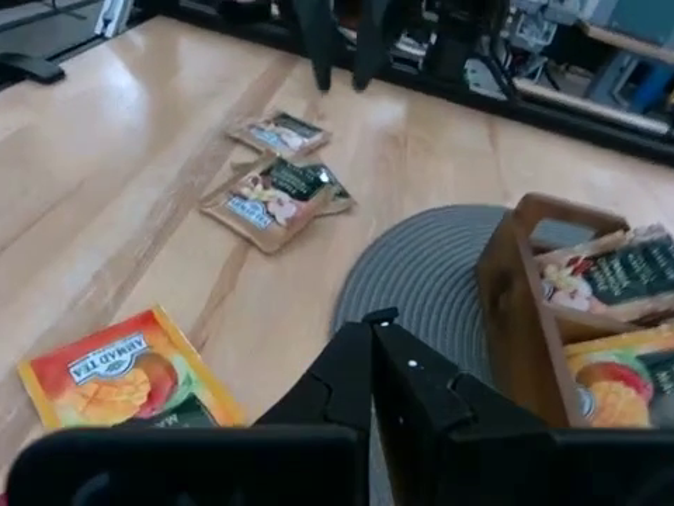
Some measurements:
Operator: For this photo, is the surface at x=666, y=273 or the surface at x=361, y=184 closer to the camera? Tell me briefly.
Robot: That would be the surface at x=666, y=273.
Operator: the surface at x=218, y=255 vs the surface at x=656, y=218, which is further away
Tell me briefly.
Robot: the surface at x=656, y=218
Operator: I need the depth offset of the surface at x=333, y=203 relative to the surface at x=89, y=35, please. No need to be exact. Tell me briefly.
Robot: That's about -12 cm.
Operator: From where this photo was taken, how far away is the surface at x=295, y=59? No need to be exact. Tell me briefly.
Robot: 55 cm from the camera.
